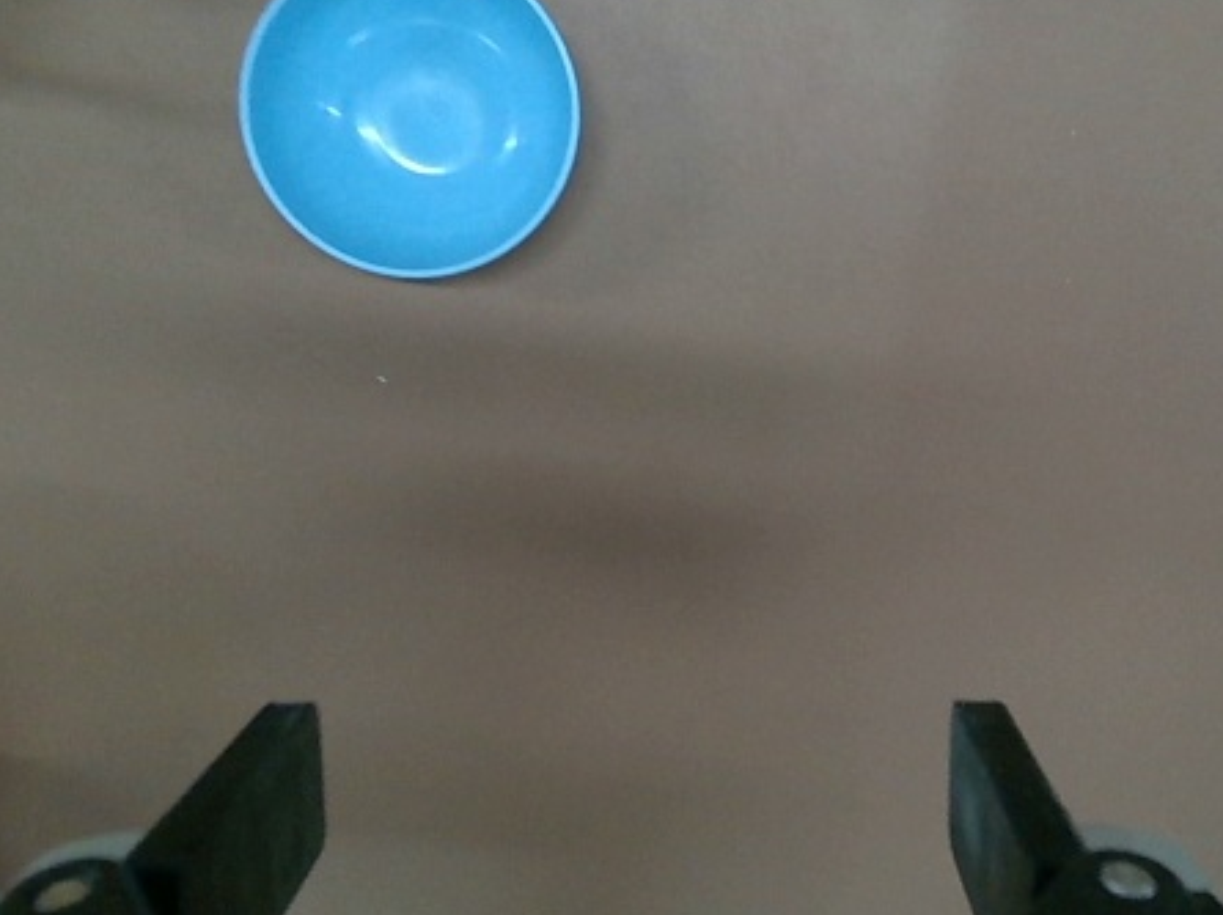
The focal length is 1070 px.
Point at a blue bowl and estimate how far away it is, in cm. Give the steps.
Position in the image: (408, 78)
Opposite edges: (240, 108), (578, 108)
Size in the image = 578 − 240 = 338 px
Physical size ≈ 13.6 cm
Distance = focal length × physical size / size in the image = 1070 × 13.6 / 338 = 43.1 cm
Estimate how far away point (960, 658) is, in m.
0.534
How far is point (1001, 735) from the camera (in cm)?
13.6
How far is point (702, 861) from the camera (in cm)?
54.1
